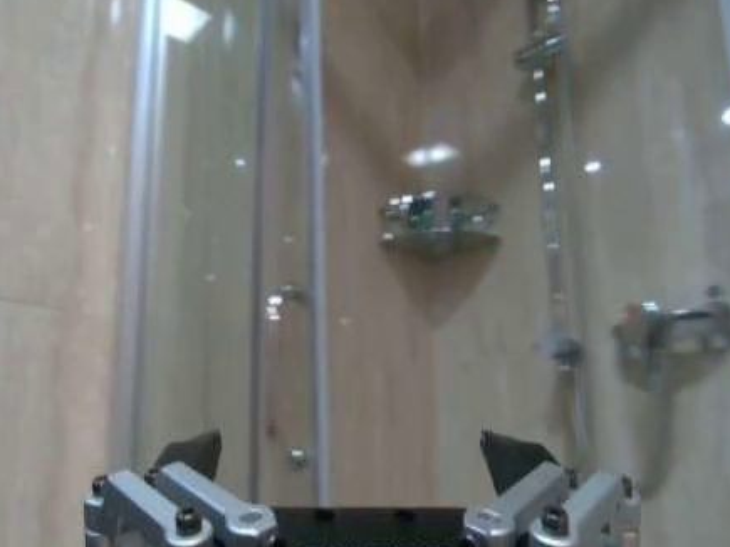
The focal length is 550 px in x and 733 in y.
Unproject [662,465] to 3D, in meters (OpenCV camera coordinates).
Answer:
(0.539, 0.264, 1.041)

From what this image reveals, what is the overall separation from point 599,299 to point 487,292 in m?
0.256

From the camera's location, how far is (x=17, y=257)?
0.865 meters

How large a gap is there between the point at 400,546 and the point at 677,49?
1.174 m

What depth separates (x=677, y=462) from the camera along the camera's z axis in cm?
102.5

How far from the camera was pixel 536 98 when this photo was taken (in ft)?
4.194

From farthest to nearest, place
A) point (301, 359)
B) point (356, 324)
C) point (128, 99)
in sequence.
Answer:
point (356, 324) > point (128, 99) > point (301, 359)

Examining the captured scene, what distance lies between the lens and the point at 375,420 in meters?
1.273

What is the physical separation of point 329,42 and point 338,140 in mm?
176

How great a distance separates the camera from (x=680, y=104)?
1081 millimetres

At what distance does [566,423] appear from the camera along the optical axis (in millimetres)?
1165

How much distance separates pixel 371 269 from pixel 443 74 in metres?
0.456

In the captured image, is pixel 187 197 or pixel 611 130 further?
pixel 611 130

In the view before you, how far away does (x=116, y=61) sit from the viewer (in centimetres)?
102.5

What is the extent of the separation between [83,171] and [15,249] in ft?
0.520

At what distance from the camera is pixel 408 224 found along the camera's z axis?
4.665 feet

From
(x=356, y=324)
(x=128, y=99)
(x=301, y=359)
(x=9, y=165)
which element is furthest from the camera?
(x=356, y=324)

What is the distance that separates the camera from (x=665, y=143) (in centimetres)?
109.2

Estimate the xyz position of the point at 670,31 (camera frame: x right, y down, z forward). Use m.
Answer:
(0.590, -0.354, 1.103)

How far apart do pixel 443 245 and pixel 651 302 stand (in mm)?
487

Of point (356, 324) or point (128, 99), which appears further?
point (356, 324)

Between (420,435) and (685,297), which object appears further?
(420,435)

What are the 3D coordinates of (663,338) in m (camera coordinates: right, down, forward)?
(0.549, 0.090, 1.053)
